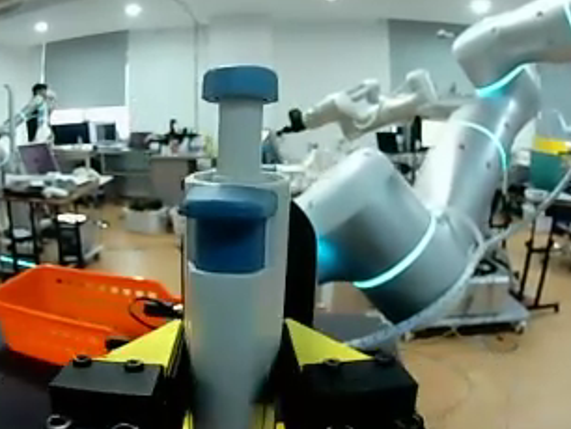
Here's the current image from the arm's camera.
Estimate the distance that separates the surface at 159,43 and the surface at 536,161.
(A) 4.86 metres
(B) 2.38 metres
A
depth from camera for the surface at 163,21
(A) 9.47 metres
(B) 4.68 metres
B
Let me check the distance from the surface at 163,21 to the surface at 530,325.
(A) 11.39 metres
(B) 5.23 metres
(C) 2.40 metres
B
